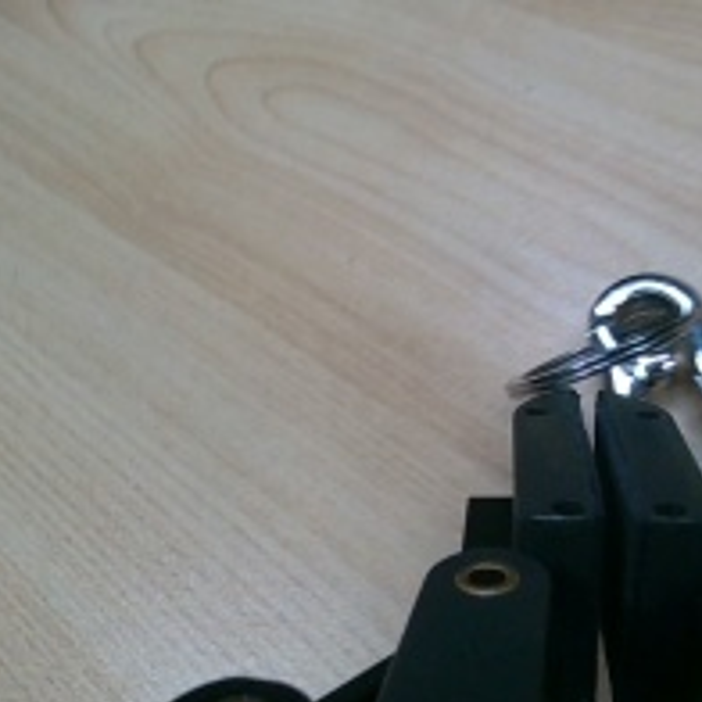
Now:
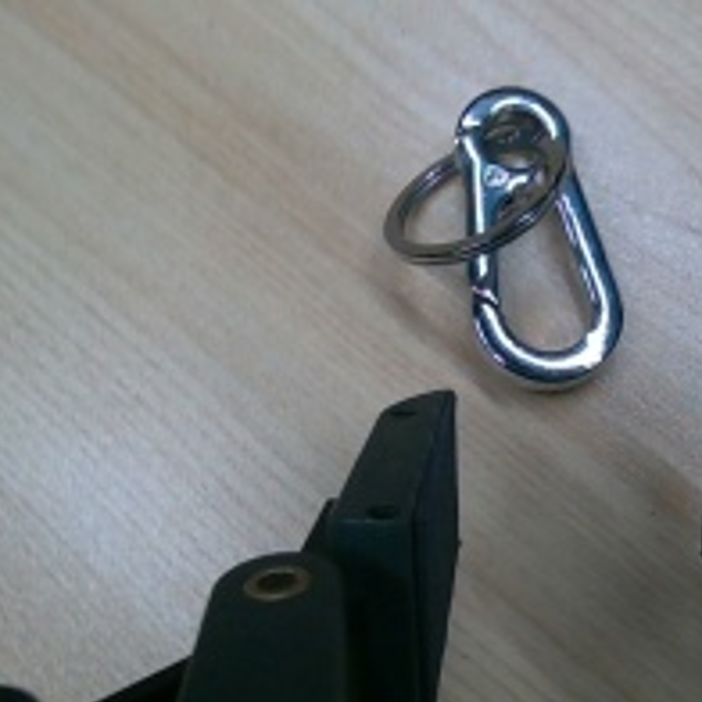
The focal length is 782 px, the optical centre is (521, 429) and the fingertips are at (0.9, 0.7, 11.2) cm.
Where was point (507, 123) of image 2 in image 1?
[641, 309]
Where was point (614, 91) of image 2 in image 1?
out of view
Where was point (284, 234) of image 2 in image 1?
[423, 440]
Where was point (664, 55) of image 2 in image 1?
out of view
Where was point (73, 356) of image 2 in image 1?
[220, 577]
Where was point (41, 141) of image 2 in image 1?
[201, 378]
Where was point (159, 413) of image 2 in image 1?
[301, 631]
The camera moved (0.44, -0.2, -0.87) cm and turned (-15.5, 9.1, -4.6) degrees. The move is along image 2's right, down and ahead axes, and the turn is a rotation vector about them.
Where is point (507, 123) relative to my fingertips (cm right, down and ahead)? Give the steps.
Same point in image 1: (641, 309)
Lens distortion: small
Corrected for the turn = (641, 309) rotated by (15.5, -9.1, 4.6) degrees = (539, 86)
Shift in y = 86 - 123 = -37 px
Pixels from centre = 86 - 429 = -343 px
Depth = (focal length * move down - pixels from centre * move ahead) / shift = (782 * (-0.2) - (-343) * (-0.87)) / (-37) = (-156.4 - 298.41) / (-37) = -454.81 / (-37) = 12.3 cm
Right of the camera = (x - centre x) * depth / focal length = (507 - 521) * 12.3 / 782 = -0.2 cm
Down from the camera = (y - centre y) * depth / focal length = (123 - 429) * 12.3 / 782 = -4.8 cm
Offset = (right, down, depth) - fingertips = (-0.2, -4.8, 12.3) - (0.9, 0.7, 11.2) = (-1.1, -5.5, 1.1) cm
Between the fingers? no
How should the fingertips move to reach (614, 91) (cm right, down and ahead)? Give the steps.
Same point in image 1: out of view, so can't triangulate
Estimated depth: about 13.0 cm
Right of the camera = (x - centre x) * depth / focal length = (614 - 521) * 13.0 / 782 = 1.5 cm
Down from the camera = (y - centre y) * depth / focal length = (91 - 429) * 13.0 / 782 = -5.6 cm
Offset = (right, down, depth) - fingertips = (1.5, -5.6, 13.0) - (0.9, 0.7, 11.2) = (0.6, -6.3, 1.8) cm
Between the fingers? no
